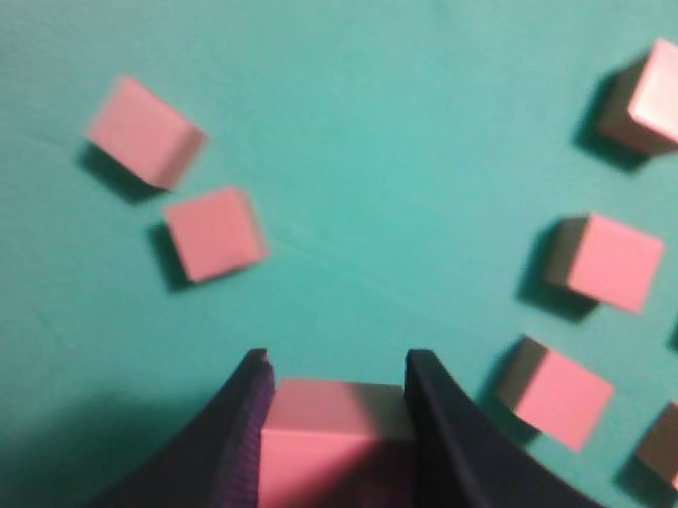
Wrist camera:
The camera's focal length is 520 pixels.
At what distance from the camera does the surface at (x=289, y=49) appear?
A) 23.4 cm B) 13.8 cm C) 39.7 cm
A) 23.4 cm
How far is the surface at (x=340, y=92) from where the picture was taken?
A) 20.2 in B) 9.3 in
B) 9.3 in
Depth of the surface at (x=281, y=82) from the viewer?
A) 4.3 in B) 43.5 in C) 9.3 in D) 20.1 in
C) 9.3 in
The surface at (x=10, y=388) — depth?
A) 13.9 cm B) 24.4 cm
B) 24.4 cm
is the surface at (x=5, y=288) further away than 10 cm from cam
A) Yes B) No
A) Yes
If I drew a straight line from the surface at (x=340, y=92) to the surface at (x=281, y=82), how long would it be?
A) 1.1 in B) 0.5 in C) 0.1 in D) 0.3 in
A) 1.1 in
